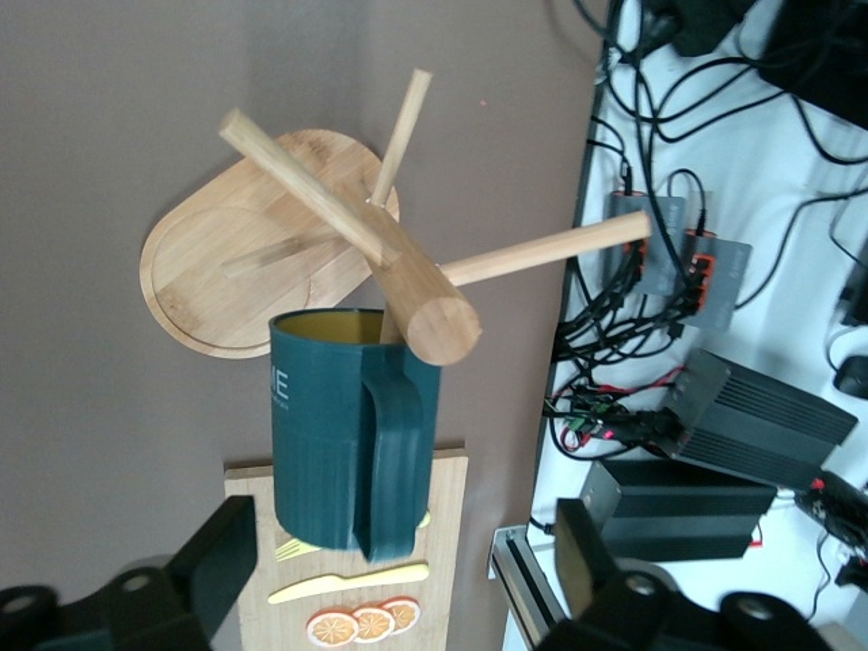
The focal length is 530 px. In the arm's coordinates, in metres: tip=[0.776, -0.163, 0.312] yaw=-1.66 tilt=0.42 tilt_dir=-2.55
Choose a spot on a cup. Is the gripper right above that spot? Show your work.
Cup: at (354, 399)
Going straight down, the gripper lands at: (383, 459)
Error right in the image ≈ -0.007 m
Error up in the image ≈ 0.017 m
Image right, in the arm's axes = (cos(yaw), sin(yaw)) = (cos(-1.66), sin(-1.66)) = (-0.089, -0.996)
Image up, in the arm's axes = (-sin(yaw), cos(yaw)) = (0.996, -0.089)
Move = error right × image right + error up × image up = -0.007 × (-0.089, -0.996) + 0.017 × (0.996, -0.089) = (0.018, 0.005) m
Goal = tip + move = (0.776, -0.163) + (0.018, 0.005) = (0.794, -0.158) m
Distance to move = √(0.018² + 0.005²) = 0.019 m
Lined up (within 0.02 m)? 0.019 < 0.02, so yes
